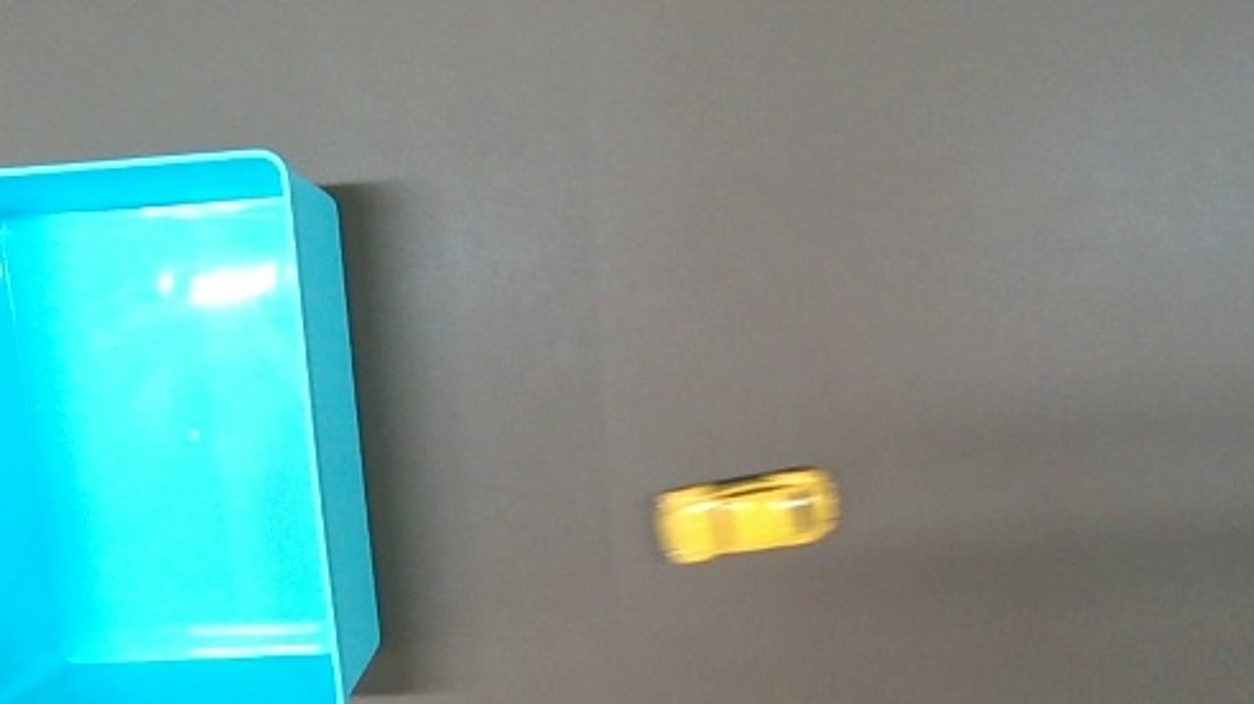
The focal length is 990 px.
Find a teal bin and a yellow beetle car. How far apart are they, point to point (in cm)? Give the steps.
Teal bin: pixel (113, 337), depth ≈ 63.7 cm
Yellow beetle car: pixel (786, 508), depth ≈ 61.9 cm
Offset across the image ≈ 44.7 cm
Depth offset = 63.7 - 61.9 = 1.8 cm
Straight-line distance = sqrt(offset across the image^2 + depth offset^2) = sqrt(44.7^2 + 1.8^2) = 44.7 cm
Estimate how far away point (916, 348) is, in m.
0.621
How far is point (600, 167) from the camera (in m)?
0.611
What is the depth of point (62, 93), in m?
0.614
